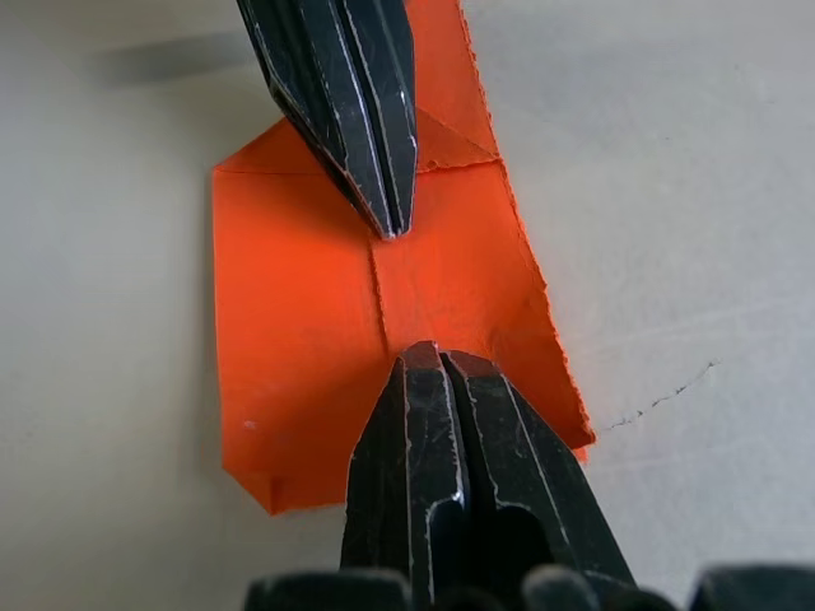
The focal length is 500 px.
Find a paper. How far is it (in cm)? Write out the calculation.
Position in the image: (321, 302)
Opposite edges: (216, 312), (519, 217)
Size in the image = √((519 - 216)² + (312 - 217)²) = 318 px
True size ≈ 7.3 cm
Depth = focal length · true size / size in the image = 500 · 7.3 / 318 = 11.5 cm
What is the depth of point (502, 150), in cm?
12.9
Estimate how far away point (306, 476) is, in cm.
9.4
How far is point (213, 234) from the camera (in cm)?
11.3
